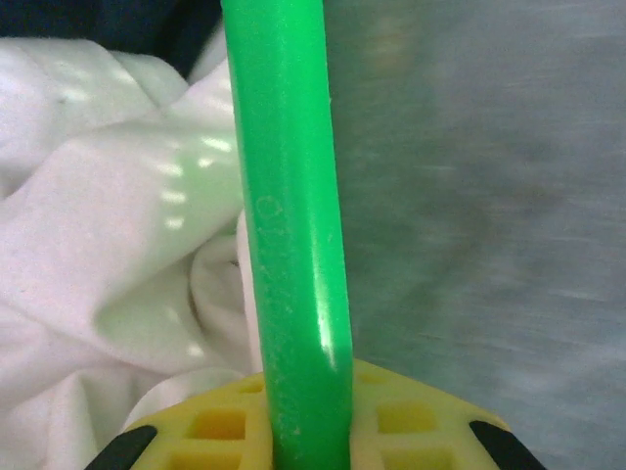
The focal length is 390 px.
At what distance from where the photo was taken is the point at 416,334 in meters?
0.16

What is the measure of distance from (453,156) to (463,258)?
3.8cm

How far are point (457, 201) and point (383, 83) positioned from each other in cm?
5.1

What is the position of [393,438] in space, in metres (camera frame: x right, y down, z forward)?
(0.013, 0.031, 0.059)

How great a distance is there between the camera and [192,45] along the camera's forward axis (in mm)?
171

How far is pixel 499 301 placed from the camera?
140 millimetres

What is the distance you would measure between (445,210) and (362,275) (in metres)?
0.04

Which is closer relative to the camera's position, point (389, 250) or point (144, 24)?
point (389, 250)

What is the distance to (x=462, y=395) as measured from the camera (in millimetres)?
153

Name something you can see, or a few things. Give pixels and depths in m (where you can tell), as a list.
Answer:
- green basket [284,196]: 0.052 m
- crumpled white t-shirt [108,225]

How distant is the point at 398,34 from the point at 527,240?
3.36 inches

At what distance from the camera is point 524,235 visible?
13.3cm

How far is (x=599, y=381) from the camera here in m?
0.13

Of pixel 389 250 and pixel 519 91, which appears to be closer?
pixel 519 91

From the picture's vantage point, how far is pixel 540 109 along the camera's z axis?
124 millimetres

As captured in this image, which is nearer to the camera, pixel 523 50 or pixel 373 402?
pixel 373 402

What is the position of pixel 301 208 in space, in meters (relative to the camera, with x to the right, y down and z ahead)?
(-0.001, -0.004, 0.052)

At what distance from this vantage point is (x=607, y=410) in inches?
5.25
